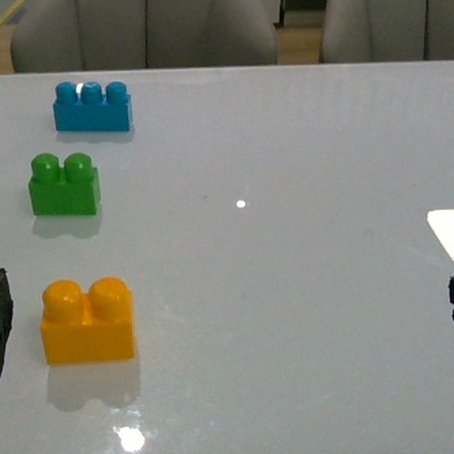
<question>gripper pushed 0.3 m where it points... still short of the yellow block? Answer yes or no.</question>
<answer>No.</answer>
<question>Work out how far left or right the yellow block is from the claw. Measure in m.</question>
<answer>Best guess: 0.062 m left.</answer>
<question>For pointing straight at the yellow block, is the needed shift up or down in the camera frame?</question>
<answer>Needs to go down.</answer>
